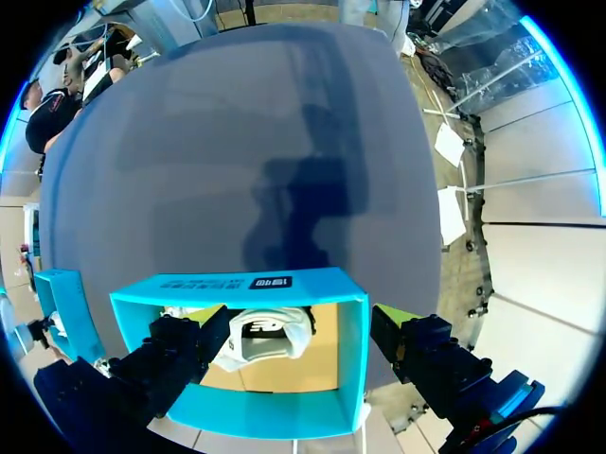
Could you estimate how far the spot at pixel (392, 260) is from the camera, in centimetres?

34.6 centimetres

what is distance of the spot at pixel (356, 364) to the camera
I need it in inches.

8.8 inches

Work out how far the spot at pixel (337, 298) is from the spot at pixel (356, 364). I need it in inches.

4.7 inches

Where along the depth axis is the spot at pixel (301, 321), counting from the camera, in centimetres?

25.1 centimetres

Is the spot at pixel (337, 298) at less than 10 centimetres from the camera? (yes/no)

no

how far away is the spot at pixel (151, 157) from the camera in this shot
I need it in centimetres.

32.1 centimetres

